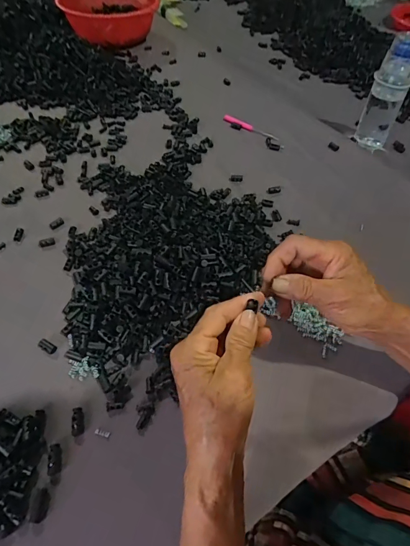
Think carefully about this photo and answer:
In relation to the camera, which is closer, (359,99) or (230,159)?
(230,159)

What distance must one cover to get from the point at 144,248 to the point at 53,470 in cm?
23.4

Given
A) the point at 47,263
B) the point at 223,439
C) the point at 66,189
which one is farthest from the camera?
the point at 66,189

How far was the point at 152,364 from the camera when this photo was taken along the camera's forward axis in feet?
1.277

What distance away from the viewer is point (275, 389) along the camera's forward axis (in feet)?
1.231

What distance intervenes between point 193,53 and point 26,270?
0.684m

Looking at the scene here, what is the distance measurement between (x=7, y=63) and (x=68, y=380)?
26.44 inches

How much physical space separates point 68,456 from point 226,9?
1280mm

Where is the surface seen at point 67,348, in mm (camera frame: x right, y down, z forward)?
(-147, 80, 397)

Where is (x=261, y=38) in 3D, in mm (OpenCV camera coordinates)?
(161, -670, 1016)

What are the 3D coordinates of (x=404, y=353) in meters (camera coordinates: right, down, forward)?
(0.183, 0.074, 0.332)

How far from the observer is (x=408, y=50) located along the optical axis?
1.762ft

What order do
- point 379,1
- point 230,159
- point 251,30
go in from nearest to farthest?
point 230,159 < point 251,30 < point 379,1

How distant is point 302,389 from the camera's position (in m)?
0.377

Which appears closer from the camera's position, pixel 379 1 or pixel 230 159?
pixel 230 159

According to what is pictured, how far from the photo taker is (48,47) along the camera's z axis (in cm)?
71.0

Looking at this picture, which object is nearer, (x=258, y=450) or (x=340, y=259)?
(x=340, y=259)

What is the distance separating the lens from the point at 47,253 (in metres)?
0.482

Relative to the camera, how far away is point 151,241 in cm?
45.3

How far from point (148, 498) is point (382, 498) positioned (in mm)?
210

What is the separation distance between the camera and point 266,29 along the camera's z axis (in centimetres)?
101.4

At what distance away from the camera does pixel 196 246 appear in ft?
1.477

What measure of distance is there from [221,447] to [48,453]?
0.187 m
